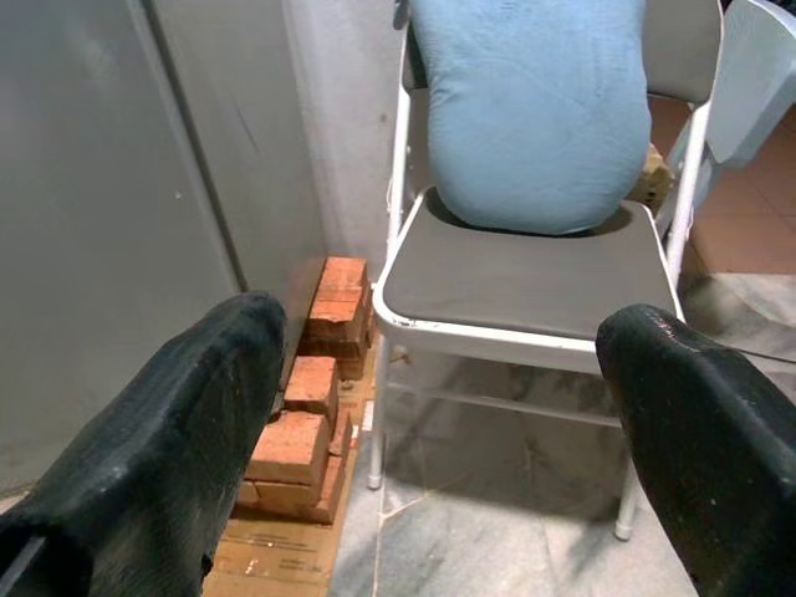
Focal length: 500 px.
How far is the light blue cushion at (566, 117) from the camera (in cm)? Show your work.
Physical span ≈ 29.9 cm
Opposite edges: (429, 117), (649, 117)
Span in pixels = 649 − 429 = 220 px
Distance = focal length × physical span / span in pixels = 500 × 29.9 / 220 = 68.0 cm
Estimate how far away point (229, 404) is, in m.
0.076
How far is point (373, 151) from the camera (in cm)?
97.1
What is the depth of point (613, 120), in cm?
66.3
